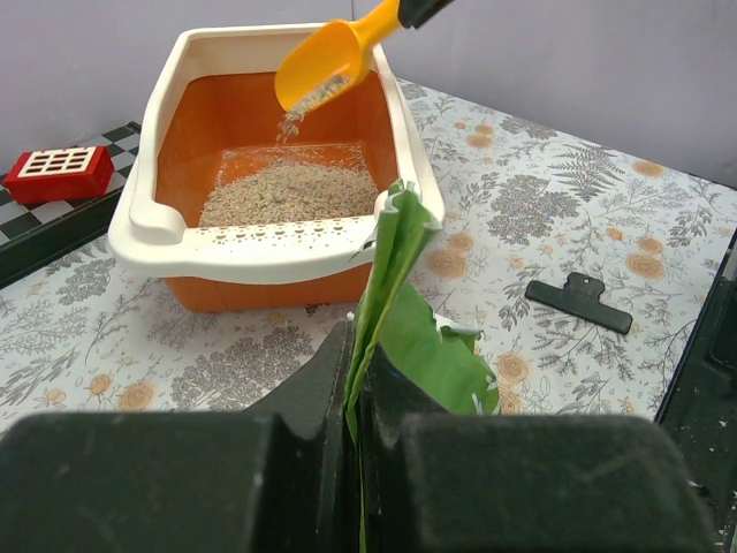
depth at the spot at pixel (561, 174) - 63 cm
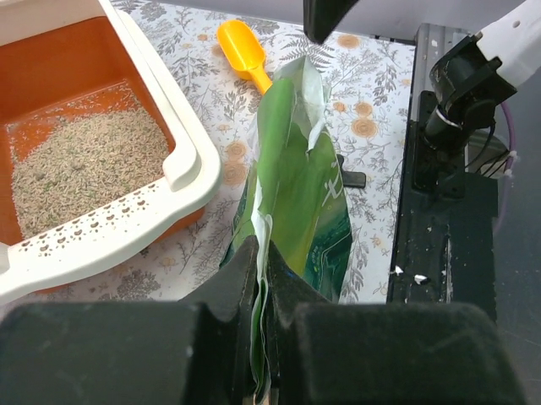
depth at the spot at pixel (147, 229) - 31 cm
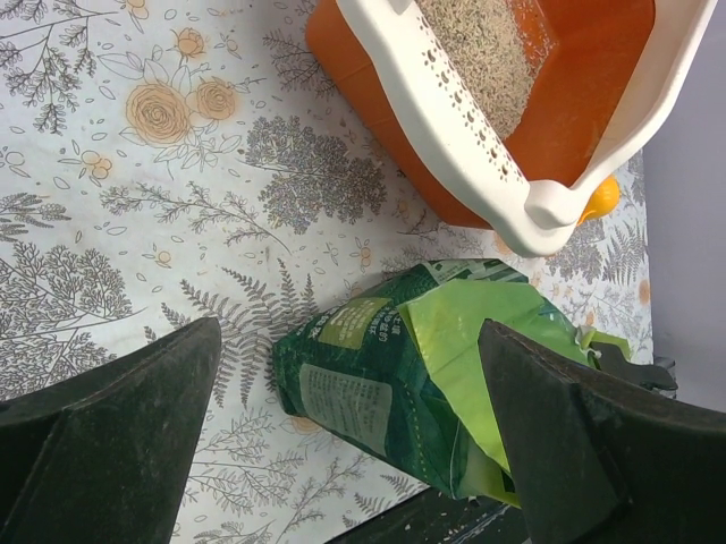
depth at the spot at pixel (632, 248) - 68 cm
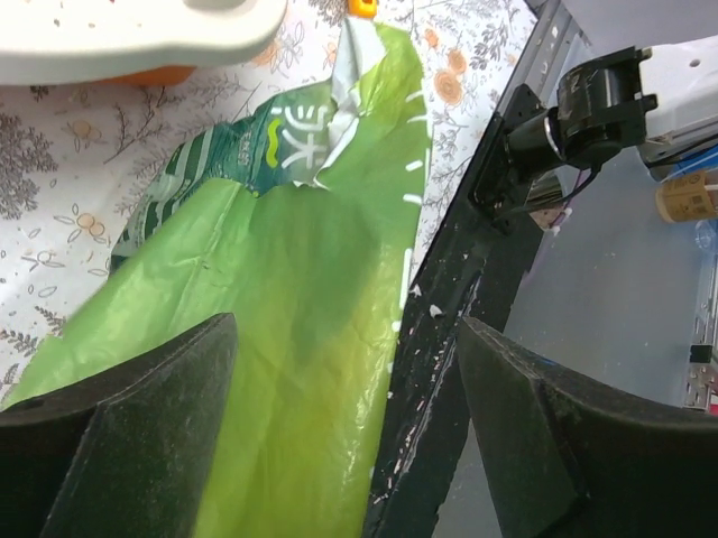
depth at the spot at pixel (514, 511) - 10 cm
